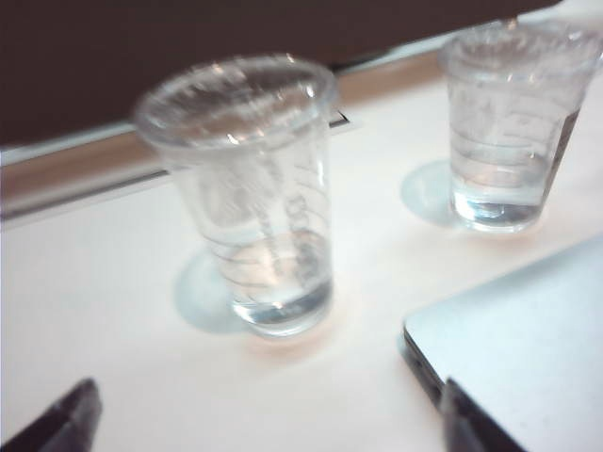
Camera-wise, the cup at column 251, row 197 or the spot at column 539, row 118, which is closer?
cup at column 251, row 197
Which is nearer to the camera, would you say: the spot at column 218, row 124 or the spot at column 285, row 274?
spot at column 218, row 124
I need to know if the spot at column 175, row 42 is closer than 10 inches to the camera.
No.
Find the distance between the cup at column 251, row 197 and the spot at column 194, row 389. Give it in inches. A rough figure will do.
5
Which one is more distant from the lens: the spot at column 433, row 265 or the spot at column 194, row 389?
spot at column 433, row 265
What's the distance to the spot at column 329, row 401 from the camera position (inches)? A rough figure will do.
9
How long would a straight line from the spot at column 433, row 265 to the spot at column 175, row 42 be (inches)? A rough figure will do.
15
